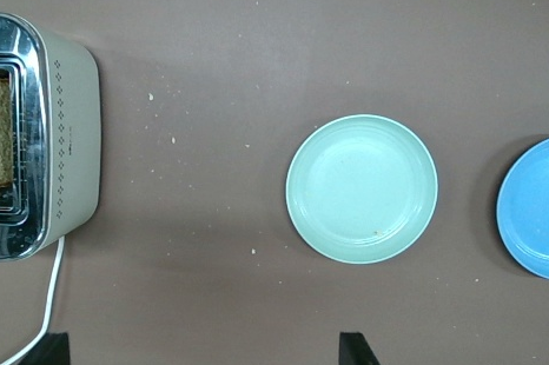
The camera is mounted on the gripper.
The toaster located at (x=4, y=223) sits 365 millimetres from the gripper's fingertips.
